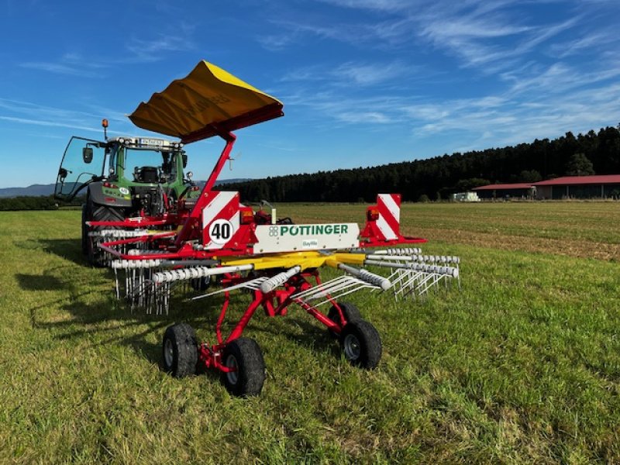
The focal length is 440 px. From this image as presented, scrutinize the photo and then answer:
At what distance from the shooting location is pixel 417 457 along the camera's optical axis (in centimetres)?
226

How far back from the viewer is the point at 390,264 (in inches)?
133

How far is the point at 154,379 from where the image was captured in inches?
126

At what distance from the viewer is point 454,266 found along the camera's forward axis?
756 centimetres

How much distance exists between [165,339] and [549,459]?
2657mm

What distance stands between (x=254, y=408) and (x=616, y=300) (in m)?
4.63

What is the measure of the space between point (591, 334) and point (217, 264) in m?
3.37

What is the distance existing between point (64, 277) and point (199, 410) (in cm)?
574

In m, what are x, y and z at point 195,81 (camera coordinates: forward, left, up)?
(3.13, 0.82, 1.08)

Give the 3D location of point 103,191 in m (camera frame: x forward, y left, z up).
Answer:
(8.50, 4.01, 0.79)

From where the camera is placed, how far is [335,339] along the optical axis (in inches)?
160

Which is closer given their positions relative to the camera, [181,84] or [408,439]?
[408,439]

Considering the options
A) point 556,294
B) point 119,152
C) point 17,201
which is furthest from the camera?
point 17,201

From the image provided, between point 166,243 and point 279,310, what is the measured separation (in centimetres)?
221

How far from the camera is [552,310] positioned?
15.5ft

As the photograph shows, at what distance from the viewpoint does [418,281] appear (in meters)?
4.66

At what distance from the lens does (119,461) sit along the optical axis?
222 cm

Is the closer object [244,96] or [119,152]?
[244,96]

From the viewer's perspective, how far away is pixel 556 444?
7.77 ft

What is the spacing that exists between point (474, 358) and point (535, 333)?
93cm

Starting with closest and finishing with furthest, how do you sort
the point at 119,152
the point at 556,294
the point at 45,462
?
the point at 45,462 < the point at 556,294 < the point at 119,152

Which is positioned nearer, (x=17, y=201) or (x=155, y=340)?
(x=155, y=340)

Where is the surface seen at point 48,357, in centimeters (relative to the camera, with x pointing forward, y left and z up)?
(359, 215, -103)
